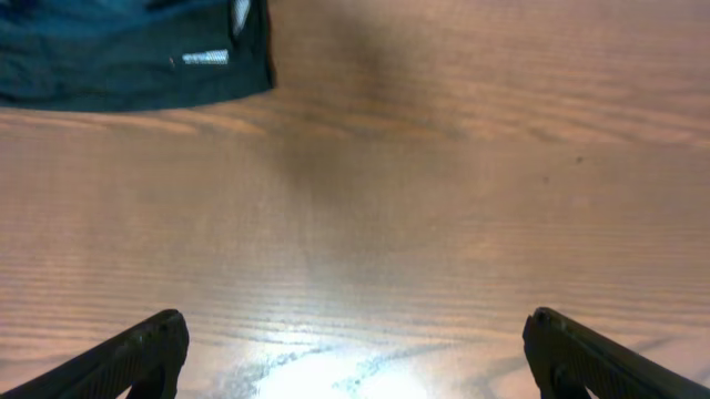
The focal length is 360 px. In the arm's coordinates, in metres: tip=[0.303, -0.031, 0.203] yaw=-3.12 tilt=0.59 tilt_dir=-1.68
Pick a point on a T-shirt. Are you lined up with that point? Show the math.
T-shirt: at (100, 54)
Spot straight below the gripper: (333, 270)
Offset right in the image ≈ -0.188 m
Offset up in the image ≈ 0.170 m
Image right, in the arm's axes = (cos(yaw), sin(yaw)) = (cos(-3.12), sin(-3.12)) = (-1.000, -0.022)
Image up, in the arm's axes = (-sin(yaw), cos(yaw)) = (0.022, -1.000)
Move = offset right × image right + offset up × image up = -0.188 × (-1.000, -0.022) + 0.170 × (0.022, -1.000) = (0.192, -0.166) m
Goal = tip + move = (0.303, -0.031) + (0.192, -0.166) = (0.495, -0.197) m
Length of the move = √(0.192² + (-0.166)²) = 0.254 m
Lined up (within 0.02 m)? 0.254 ≥ 0.02, so no
